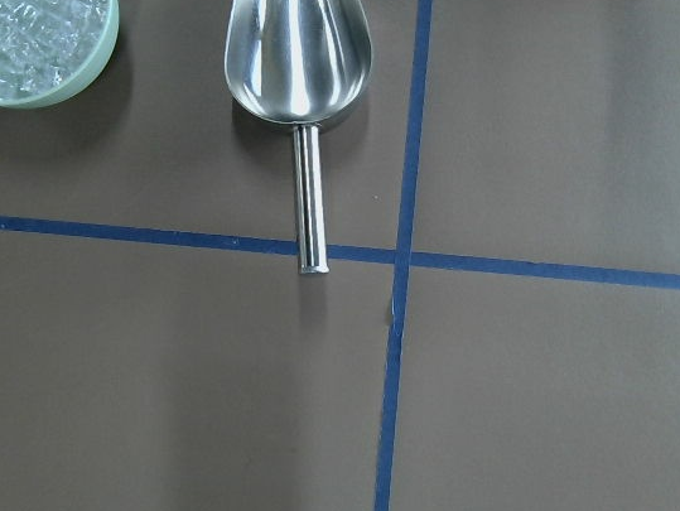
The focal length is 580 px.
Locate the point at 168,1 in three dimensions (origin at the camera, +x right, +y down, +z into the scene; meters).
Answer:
(-0.125, -0.185, 0.421)

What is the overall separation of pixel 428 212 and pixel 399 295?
0.202 ft

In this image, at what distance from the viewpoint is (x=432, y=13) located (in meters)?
0.418

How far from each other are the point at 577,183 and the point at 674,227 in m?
0.072

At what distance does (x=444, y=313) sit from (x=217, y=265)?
0.532 ft

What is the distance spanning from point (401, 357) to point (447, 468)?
0.263 ft

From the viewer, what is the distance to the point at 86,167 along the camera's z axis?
41.6 centimetres

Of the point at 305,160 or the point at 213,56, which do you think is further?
the point at 213,56

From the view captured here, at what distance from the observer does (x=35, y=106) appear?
1.240ft

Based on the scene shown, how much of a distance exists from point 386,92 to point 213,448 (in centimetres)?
27.7

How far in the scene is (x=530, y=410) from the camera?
40.0cm

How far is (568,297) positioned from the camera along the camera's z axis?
405 mm

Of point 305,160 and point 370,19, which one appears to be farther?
point 370,19

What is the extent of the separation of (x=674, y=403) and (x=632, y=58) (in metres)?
0.239

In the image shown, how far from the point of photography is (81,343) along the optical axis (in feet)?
1.339

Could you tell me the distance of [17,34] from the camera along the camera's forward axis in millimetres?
383

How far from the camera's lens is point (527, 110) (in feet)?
1.354

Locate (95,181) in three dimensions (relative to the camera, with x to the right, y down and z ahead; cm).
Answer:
(-17.6, -5.4, 41.5)

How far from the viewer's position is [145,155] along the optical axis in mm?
415

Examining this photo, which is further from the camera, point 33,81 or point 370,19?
point 370,19

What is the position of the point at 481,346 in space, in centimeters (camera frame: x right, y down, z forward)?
(9.7, 6.2, 40.4)
